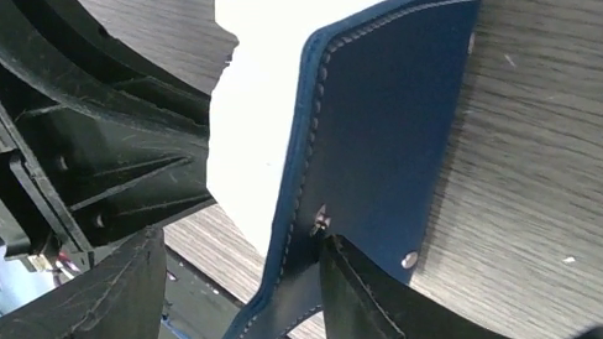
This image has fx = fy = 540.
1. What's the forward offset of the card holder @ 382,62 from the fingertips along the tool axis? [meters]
0.016 m
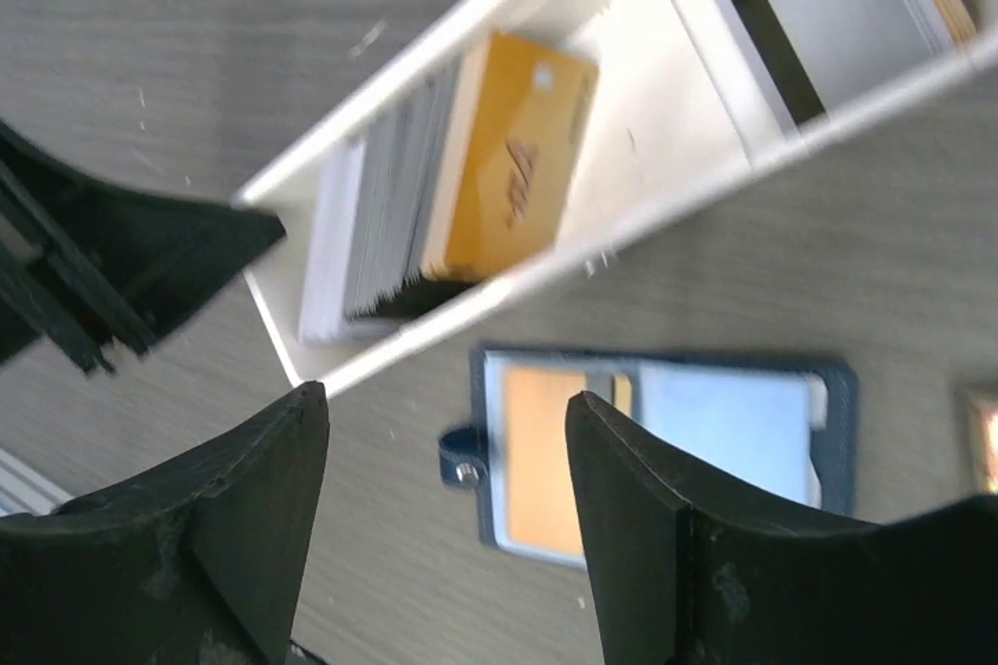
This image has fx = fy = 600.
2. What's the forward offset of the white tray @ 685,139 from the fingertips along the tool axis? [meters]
0.122 m
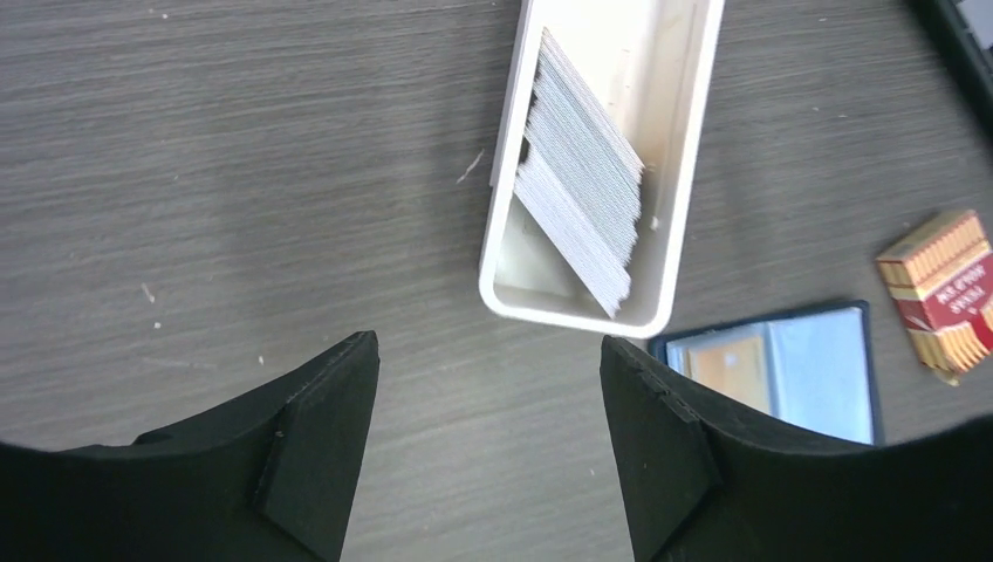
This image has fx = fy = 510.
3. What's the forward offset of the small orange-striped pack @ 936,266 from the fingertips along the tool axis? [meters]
0.140 m
